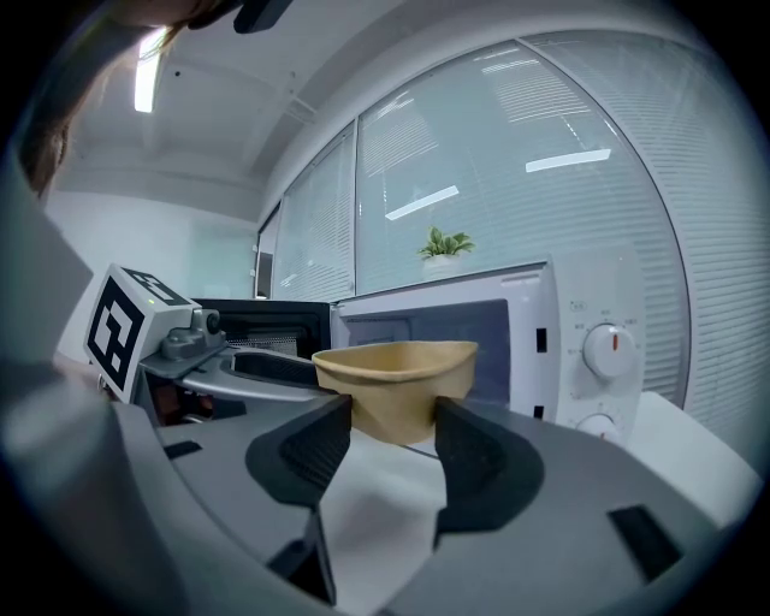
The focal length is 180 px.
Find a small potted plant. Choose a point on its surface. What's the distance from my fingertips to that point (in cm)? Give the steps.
Where the fingertips would meet: pixel (376, 393), depth ≈ 10.7 cm
Small potted plant: pixel (439, 255), depth ≈ 25.2 cm
Ahead = object depth - fingertip depth = 25.2 - 10.7 = 14.5 cm
Right of the fingertips ≈ 8.2 cm
Down from the fingertips ≈ -12.9 cm
Distance = √(ahead² + right² + down²) = √(14.5² + 8.2² + (-12.9)²) = 21.1 cm
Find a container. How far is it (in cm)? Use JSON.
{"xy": [394, 381], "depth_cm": 9.2}
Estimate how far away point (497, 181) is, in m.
0.422
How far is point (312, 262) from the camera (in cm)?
102.4
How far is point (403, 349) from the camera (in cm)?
18.6
